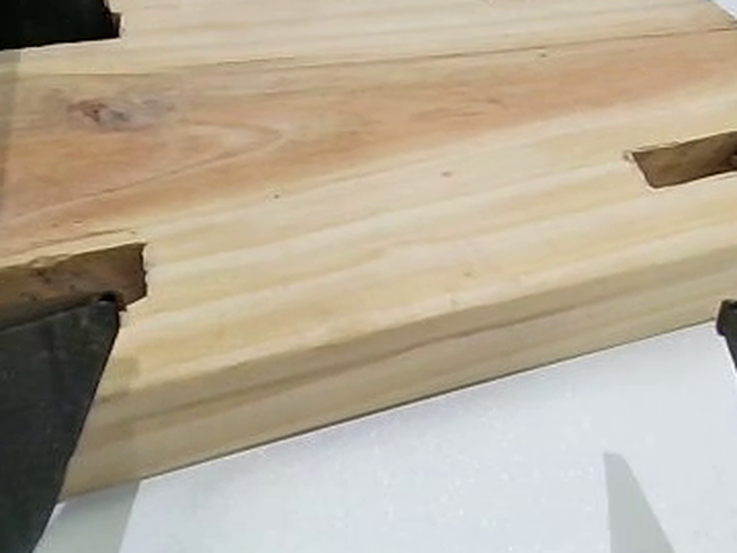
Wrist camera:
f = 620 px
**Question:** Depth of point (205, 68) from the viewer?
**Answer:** about 16.0 cm

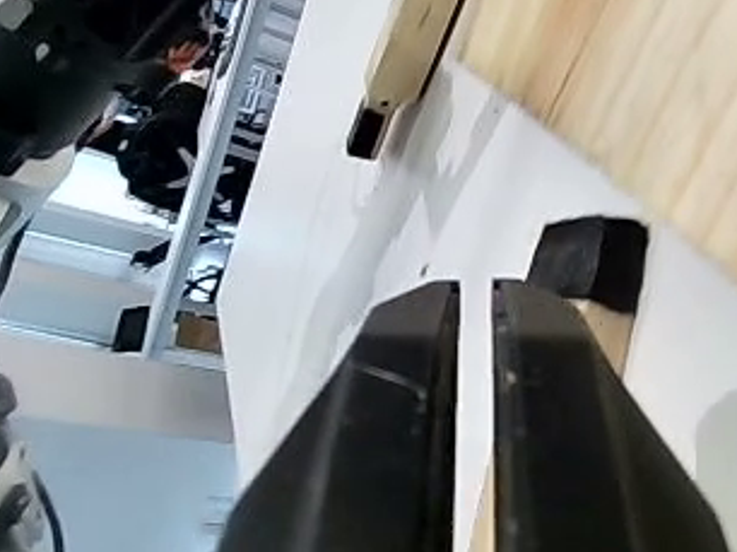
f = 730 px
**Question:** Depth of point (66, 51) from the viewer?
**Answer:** about 26.5 cm

